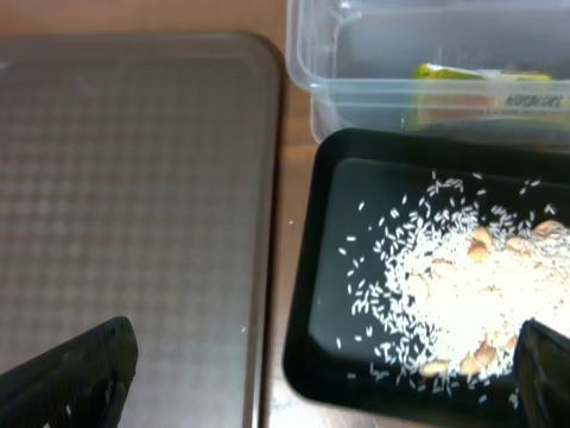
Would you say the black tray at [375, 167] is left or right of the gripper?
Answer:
For the black tray at [375, 167], it's right.
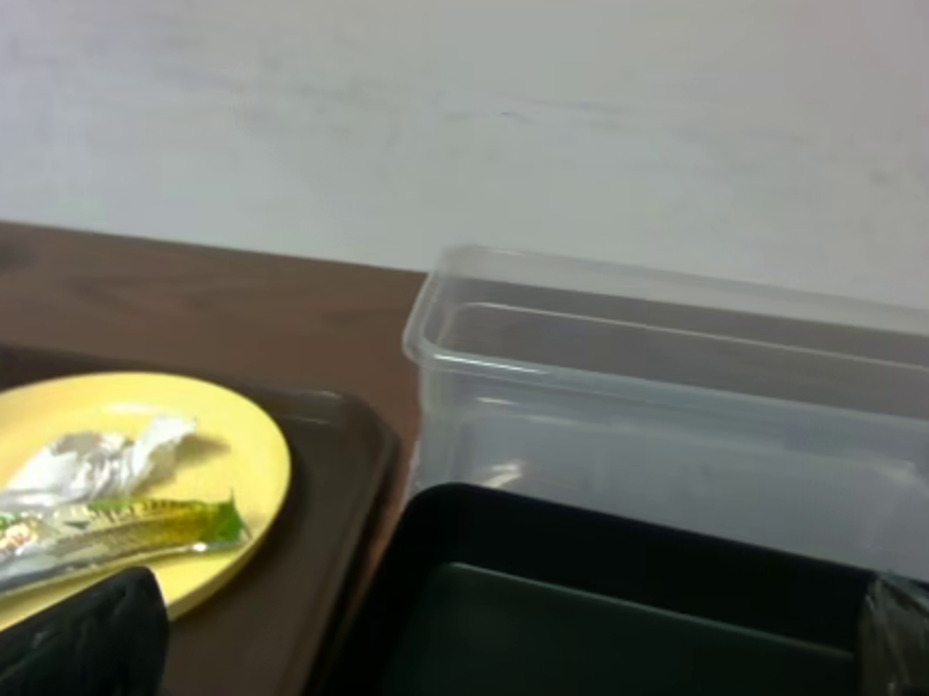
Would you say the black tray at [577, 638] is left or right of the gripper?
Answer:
For the black tray at [577, 638], it's right.
